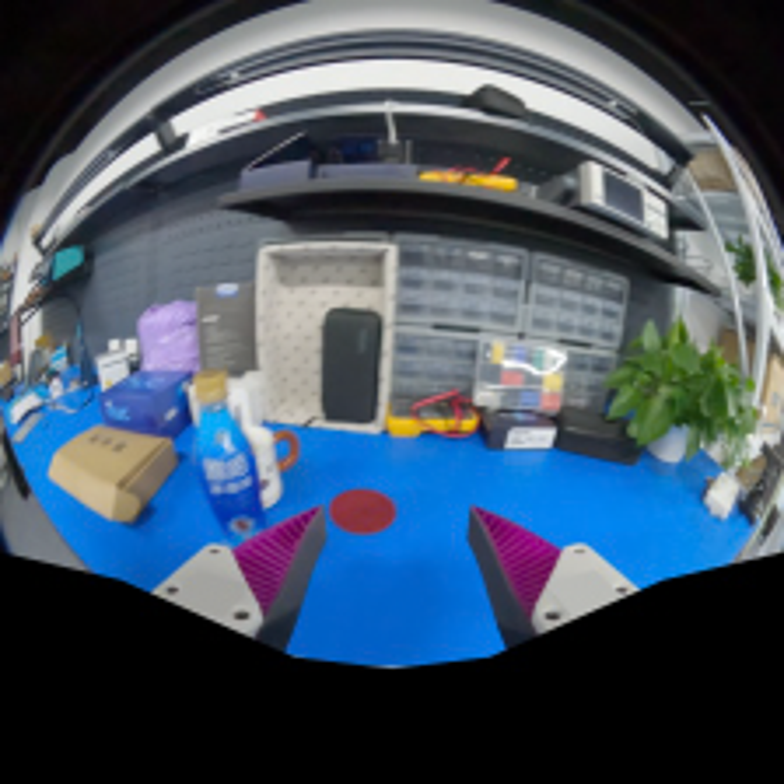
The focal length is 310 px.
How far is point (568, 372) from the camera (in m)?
0.623
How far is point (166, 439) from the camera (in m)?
0.395
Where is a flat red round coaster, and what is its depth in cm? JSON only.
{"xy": [365, 512], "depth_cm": 38.3}
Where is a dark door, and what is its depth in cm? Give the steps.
Pixel: (351, 365)
Edge pixels: (351, 309), (351, 421)
Apparent span = 421 − 309 = 112 px
True span ≈ 21.1 cm
Distance from the camera = focal length × true span ÷ apparent span = 310 × 21.1 ÷ 112 = 58.4 cm
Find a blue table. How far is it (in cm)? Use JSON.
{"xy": [491, 474], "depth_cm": 48.1}
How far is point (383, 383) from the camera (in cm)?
56.2
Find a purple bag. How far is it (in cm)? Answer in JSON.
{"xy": [166, 341], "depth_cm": 55.6}
